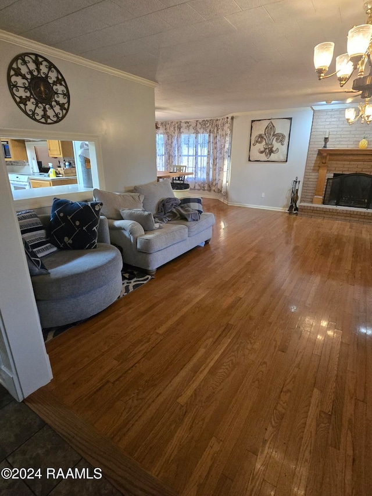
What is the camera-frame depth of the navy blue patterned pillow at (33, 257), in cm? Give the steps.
Edges: (22, 238), (46, 274)
Physical span across the view ~ 32.8 cm
Span in pixels = sqrt((46 - 22)**2 + (274 - 238)**2) = 43 px
Focal length ~ 260 px
Depth = focal length * physical span / span in pixels = 260 * 32.8 / 43 = 198.3 cm
